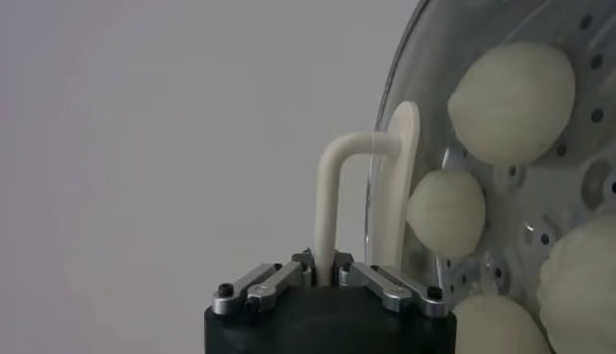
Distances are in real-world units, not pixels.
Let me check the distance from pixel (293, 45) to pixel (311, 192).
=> 240 mm
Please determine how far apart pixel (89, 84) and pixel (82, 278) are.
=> 336 mm
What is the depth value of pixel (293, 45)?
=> 508 mm
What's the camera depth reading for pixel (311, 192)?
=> 538 mm
